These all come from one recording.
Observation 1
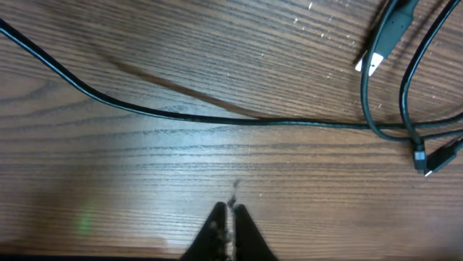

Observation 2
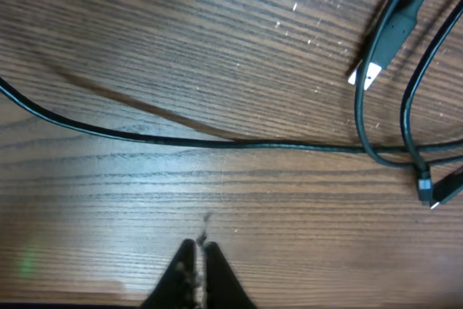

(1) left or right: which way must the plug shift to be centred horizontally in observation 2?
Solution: Left
